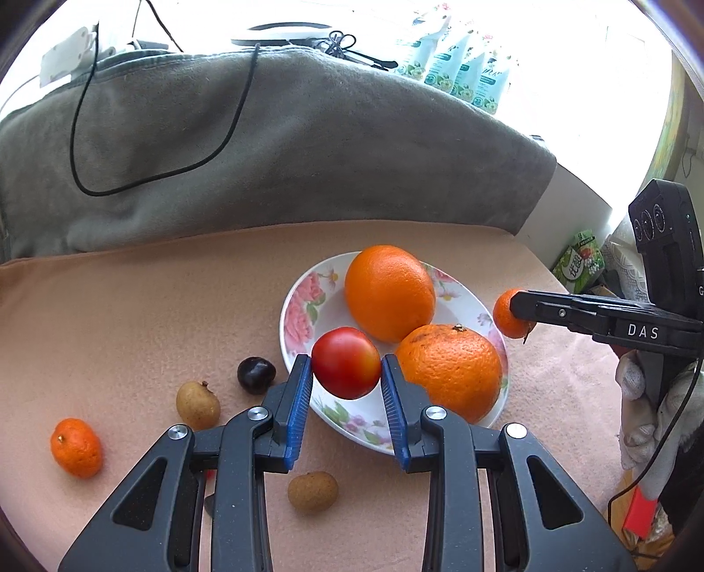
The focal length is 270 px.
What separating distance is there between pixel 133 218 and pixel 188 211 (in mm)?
62

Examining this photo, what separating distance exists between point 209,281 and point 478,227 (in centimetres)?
39.7

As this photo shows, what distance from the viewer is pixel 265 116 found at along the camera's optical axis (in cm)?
18.5

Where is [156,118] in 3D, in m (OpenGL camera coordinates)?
(-0.153, 0.139, -0.142)

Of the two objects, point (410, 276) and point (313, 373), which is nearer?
point (313, 373)

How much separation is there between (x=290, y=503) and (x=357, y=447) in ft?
0.18

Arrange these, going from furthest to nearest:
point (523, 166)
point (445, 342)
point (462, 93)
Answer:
point (462, 93) → point (523, 166) → point (445, 342)

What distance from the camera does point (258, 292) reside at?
0.729 feet

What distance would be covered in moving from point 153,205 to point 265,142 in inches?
4.63

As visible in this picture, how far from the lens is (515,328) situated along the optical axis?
16.2 cm

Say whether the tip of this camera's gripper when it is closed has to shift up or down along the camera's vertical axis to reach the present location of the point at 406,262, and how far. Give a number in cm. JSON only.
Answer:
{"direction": "up", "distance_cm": 5.6}

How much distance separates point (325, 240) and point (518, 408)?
0.25m

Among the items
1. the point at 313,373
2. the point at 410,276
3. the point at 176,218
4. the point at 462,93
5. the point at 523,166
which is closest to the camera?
the point at 313,373

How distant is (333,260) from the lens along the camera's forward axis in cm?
22.7

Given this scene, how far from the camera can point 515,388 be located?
19.9cm

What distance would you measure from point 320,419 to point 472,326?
0.493 ft

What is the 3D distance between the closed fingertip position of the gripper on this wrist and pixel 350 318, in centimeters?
8.4

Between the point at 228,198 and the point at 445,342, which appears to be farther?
the point at 228,198

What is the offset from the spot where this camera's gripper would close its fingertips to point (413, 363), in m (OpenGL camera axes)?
(0.037, -0.005, -0.011)

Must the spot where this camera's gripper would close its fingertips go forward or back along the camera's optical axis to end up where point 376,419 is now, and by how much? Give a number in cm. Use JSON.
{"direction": "forward", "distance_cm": 2.0}

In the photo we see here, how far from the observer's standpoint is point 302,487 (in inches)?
4.35

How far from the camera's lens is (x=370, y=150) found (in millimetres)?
239

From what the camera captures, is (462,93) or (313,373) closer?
(313,373)

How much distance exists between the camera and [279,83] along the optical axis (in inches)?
6.74

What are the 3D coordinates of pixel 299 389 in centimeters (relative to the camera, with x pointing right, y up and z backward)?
(-1.7, -3.6, -9.4)

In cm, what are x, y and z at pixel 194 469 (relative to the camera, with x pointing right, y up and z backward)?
(-4.5, -5.3, -5.8)

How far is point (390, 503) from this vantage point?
124 mm
